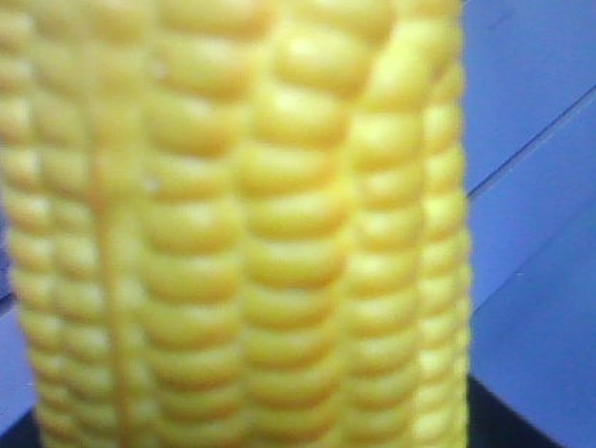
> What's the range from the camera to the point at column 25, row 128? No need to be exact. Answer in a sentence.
It's about 3 inches away.
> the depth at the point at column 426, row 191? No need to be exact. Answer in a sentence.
It's 3 inches away.
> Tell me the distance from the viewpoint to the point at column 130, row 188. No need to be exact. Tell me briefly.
Close to 3 inches.
